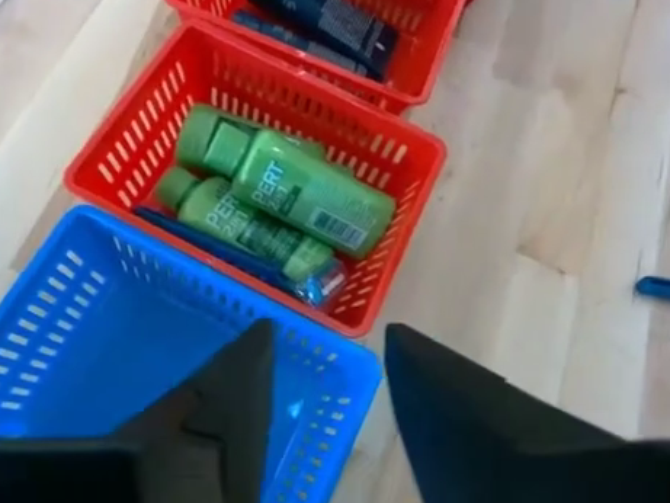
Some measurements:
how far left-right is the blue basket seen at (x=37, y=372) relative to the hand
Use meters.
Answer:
0.130 meters to the left.
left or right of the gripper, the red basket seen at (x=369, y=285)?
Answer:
Right.
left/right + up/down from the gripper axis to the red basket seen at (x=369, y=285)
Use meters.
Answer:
0.028 meters to the right / 0.033 meters down.
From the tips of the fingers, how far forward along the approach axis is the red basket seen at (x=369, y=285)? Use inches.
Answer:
4.3 inches.
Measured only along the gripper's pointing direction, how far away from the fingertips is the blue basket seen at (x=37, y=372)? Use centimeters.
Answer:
9.4 centimeters.
